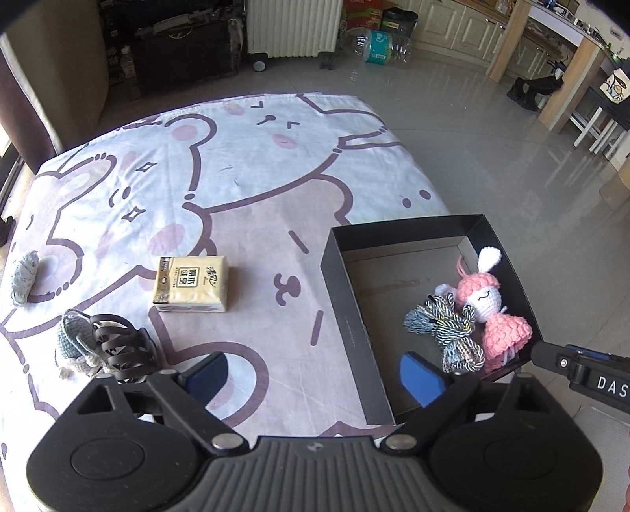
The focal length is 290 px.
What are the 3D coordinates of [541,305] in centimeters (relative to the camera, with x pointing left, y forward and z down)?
(-54.8, 55.1, 4.2)

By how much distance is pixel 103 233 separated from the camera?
31.6 cm

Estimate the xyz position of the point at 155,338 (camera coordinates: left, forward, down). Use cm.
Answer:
(16.3, 26.8, 5.2)

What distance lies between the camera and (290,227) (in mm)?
343

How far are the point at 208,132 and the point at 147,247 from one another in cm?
23.9

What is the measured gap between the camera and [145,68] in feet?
2.197

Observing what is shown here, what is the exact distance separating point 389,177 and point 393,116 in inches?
22.82

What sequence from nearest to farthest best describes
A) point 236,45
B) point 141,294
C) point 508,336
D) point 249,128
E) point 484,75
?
point 508,336 < point 141,294 < point 249,128 < point 236,45 < point 484,75

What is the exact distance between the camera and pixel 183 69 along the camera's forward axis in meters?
0.739

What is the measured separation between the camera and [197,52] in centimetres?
70.6

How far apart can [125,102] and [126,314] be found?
993 millimetres

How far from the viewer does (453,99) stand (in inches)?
38.60

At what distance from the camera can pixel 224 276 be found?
0.934 feet

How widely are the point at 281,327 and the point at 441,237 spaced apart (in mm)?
216

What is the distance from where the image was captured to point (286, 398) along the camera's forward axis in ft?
0.852

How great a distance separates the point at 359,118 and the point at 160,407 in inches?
21.51

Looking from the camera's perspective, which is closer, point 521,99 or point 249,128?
point 249,128

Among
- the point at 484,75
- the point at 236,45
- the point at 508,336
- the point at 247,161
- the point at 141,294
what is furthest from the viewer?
the point at 484,75

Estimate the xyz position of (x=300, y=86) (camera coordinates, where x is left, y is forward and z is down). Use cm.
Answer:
(4.6, 85.1, -70.0)

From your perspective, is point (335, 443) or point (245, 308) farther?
point (245, 308)

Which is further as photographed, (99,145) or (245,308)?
(99,145)

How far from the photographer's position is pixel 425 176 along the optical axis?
1.407 feet

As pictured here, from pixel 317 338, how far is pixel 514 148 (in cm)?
116.5
